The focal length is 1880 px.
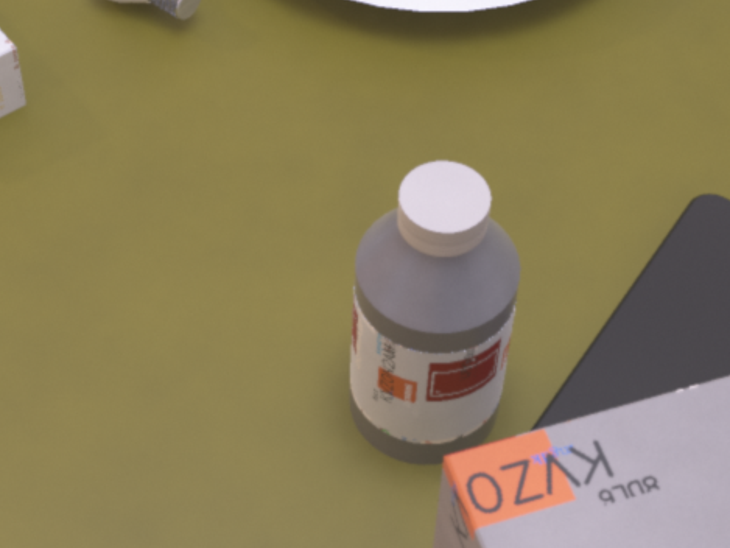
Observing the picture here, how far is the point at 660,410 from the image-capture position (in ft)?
1.539

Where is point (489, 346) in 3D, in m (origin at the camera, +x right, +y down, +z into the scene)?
(0.043, 0.025, 0.644)

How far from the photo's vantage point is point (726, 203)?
0.762m

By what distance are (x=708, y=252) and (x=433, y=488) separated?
15.3 cm

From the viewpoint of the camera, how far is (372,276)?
632 millimetres

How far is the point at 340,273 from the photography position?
2.446ft

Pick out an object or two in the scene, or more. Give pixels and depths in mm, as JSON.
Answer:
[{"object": "bottle", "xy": [431, 318], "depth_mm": 624}]

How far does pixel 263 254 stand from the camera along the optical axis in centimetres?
75.0

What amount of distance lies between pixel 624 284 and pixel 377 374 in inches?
5.33

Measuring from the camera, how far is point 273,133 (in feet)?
2.585

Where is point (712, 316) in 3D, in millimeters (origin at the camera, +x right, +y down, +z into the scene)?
(135, 17, 728)

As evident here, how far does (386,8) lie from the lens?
0.833 m

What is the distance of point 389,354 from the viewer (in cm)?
64.5
